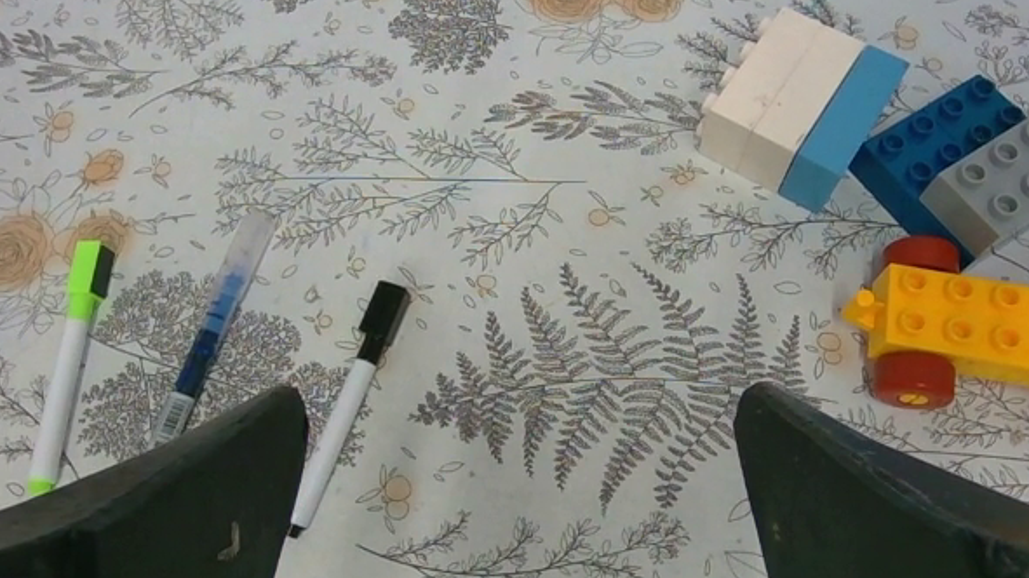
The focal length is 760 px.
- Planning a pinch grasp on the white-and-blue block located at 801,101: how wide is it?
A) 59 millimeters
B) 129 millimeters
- A)
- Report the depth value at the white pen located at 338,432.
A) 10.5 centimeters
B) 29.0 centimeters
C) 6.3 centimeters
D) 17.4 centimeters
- B)
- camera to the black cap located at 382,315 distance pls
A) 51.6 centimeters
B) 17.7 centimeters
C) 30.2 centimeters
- C)
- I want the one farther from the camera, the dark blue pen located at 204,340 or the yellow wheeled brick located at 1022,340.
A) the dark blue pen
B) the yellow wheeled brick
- A)
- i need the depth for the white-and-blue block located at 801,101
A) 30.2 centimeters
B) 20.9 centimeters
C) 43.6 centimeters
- A)
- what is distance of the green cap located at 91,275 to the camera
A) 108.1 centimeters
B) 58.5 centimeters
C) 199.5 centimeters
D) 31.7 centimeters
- D)
